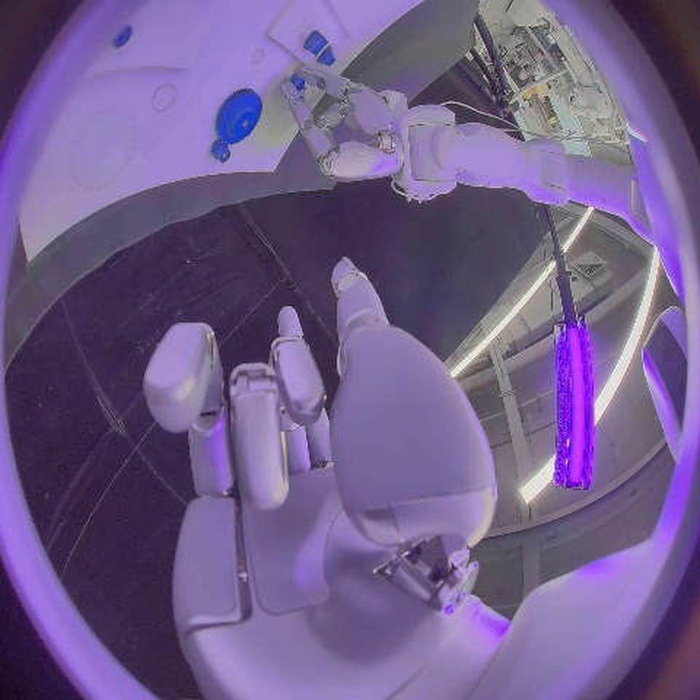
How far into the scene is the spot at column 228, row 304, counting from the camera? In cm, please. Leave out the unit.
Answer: 69.2
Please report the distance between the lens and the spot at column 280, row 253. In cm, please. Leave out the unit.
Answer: 84.6
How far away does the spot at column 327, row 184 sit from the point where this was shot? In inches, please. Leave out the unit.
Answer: 23.5
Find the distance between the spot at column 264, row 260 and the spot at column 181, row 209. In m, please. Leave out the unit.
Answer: 0.667
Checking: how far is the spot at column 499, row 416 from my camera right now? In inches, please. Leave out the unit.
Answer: 80.6
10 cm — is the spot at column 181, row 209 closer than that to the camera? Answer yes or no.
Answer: no
